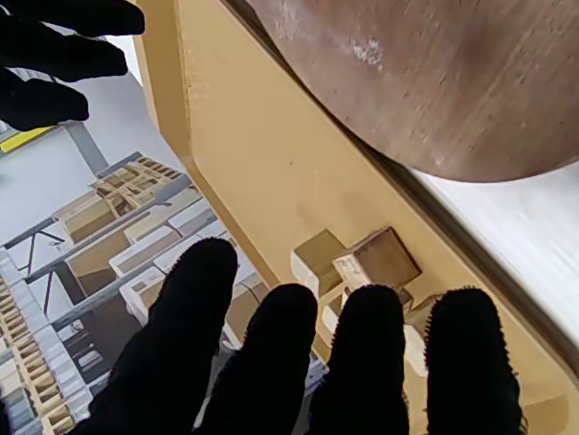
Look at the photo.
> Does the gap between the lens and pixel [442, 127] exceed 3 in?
yes
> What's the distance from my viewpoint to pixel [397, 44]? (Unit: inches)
~7.6 in
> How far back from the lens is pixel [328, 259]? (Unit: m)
~0.331 m
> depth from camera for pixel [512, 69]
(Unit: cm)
~16.1 cm
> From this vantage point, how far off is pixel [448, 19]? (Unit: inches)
~6.6 in
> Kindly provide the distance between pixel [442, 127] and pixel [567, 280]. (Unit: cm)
~7.9 cm
